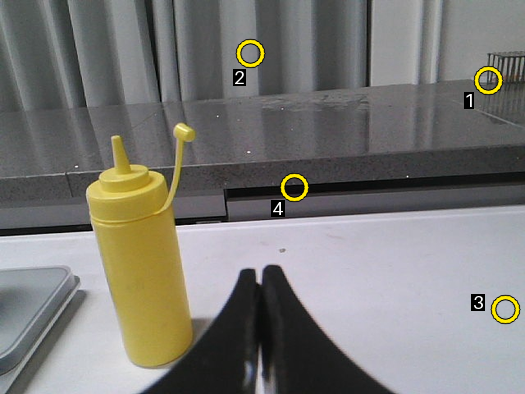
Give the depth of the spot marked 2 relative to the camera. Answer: Roughly 1133 millimetres.
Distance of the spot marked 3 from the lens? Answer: Roughly 392 millimetres.
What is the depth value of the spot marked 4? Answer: Roughly 627 millimetres.
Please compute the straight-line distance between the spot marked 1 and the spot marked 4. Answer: They're about 711 millimetres apart.
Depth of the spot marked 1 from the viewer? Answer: The camera is 1027 millimetres from the spot marked 1.
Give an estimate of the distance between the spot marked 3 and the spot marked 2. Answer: It's about 926 millimetres.
